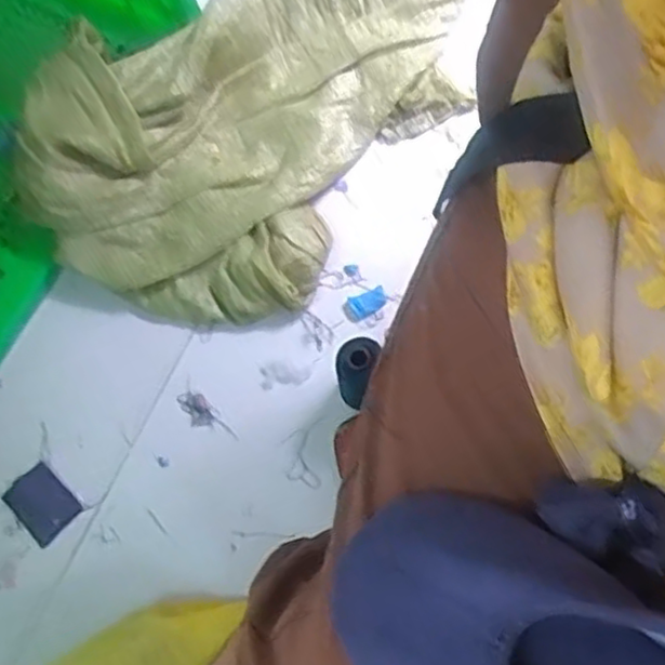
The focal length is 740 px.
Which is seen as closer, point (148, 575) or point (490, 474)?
point (490, 474)

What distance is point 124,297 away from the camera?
912 mm

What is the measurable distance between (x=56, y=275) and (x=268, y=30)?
0.39 meters

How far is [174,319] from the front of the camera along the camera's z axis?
91.4 centimetres

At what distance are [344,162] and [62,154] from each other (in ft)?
1.01

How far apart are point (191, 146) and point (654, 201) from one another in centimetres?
76.3

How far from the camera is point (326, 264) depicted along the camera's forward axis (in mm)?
909

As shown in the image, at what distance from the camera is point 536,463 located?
0.34 m

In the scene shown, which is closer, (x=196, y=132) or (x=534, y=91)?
(x=534, y=91)

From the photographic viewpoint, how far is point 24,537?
2.863 feet

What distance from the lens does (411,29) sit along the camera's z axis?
0.96m

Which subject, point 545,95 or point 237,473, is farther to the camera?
point 237,473

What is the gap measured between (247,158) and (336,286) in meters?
0.19

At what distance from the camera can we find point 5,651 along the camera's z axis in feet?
2.74

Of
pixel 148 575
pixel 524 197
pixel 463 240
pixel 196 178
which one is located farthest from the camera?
pixel 196 178

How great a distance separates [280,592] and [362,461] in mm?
126

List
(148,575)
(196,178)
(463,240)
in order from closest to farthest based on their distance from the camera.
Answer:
(463,240)
(148,575)
(196,178)

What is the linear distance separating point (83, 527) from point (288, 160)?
483 mm

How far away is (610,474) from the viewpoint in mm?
357

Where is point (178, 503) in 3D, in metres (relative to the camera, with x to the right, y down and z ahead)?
(-0.169, 0.197, 0.865)

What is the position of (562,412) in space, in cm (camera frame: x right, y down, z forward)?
(11.3, 3.9, 34.8)

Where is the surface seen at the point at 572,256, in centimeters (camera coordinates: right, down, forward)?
(10.7, -3.3, 32.2)

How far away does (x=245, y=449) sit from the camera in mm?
867
